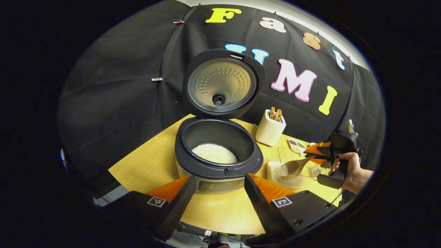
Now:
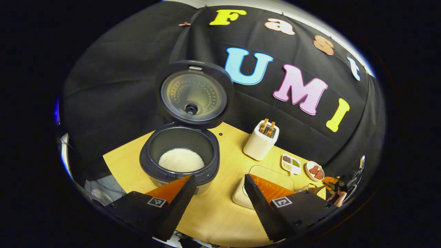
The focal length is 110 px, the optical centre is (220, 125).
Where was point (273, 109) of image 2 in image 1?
[271, 99]
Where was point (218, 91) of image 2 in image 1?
[249, 77]
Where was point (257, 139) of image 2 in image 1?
[269, 125]
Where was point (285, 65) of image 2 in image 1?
[279, 59]
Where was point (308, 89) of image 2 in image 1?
[300, 79]
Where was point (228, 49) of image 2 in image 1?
[226, 46]
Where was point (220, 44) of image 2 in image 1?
[217, 41]
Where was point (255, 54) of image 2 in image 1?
[253, 50]
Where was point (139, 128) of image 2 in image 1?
[135, 135]
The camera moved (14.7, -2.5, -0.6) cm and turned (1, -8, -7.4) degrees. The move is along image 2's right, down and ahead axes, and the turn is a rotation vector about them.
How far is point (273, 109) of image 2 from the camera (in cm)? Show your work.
Same point in image 1: (271, 99)
Lens distortion: too large to triangulate
Depth ~ 66.1 cm
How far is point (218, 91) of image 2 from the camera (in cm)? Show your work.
Same point in image 1: (249, 77)
Lens distortion: too large to triangulate
Depth ~ 27.9 cm
